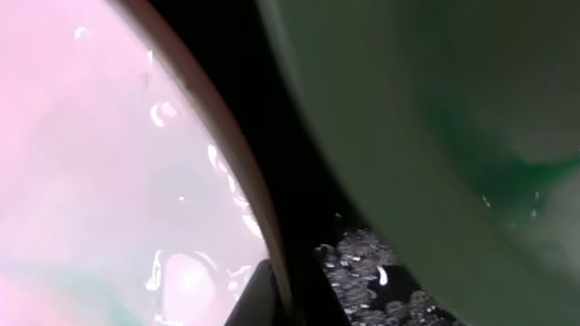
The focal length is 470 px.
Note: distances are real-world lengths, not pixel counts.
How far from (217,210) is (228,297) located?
2.3cm

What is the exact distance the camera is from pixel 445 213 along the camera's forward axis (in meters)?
0.089

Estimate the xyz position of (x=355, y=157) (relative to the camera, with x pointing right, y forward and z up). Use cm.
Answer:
(1.2, 8.8, 0.1)

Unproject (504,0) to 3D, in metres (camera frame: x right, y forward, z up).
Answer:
(0.033, 0.071, 0.025)

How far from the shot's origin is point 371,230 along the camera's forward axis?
0.312 ft

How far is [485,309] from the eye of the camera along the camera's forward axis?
0.098 m

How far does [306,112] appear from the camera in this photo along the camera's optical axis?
0.086 metres

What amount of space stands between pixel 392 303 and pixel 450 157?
40 mm

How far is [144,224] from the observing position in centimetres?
10.0

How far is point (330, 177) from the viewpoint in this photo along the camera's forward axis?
0.091 meters

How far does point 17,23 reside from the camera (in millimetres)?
84

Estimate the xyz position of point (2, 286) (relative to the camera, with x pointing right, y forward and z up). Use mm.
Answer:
(-75, 121, -32)

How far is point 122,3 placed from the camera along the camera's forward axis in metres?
0.079

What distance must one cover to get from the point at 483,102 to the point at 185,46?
0.176 feet

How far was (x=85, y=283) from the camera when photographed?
11.3 cm

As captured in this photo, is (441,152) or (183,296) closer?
(441,152)

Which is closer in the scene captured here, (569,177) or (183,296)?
(569,177)

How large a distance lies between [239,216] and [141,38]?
3.8cm

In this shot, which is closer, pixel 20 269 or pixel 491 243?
pixel 491 243
